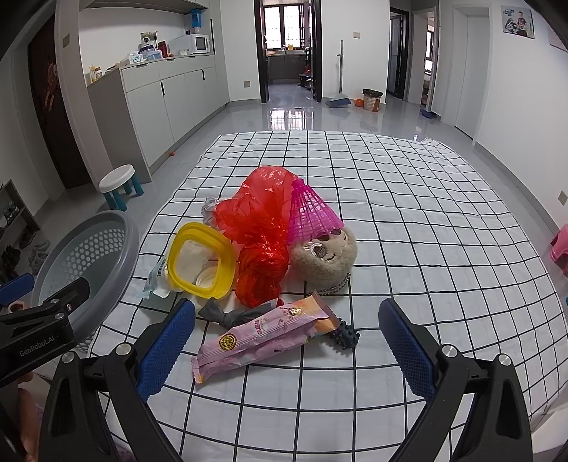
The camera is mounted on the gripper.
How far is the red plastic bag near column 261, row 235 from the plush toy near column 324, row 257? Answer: Approx. 0.067 meters
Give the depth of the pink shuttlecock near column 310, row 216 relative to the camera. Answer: Approx. 0.244 meters
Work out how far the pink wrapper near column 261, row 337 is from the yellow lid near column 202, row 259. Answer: Approx. 0.119 meters
